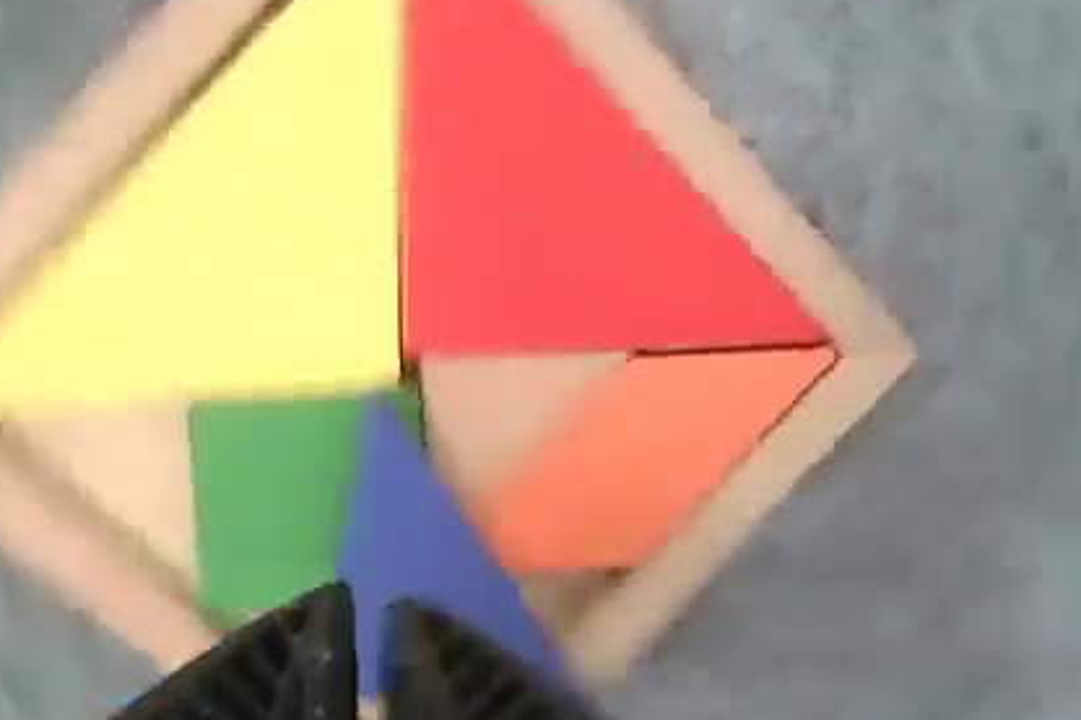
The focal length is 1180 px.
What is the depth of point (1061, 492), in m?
0.21
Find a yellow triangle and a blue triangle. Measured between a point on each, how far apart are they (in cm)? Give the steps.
Yellow triangle: at (229, 274), depth ≈ 17.7 cm
Blue triangle: at (409, 544), depth ≈ 17.7 cm
Offset in the image plane ≈ 4.9 cm
Depth offset = 17.7 - 17.7 = 0.0 cm
Distance = √(offset in the image plane² + depth offset²) = √(4.9² + 0.0²) = 4.9 cm
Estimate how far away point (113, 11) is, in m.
0.17
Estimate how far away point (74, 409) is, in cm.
18.2
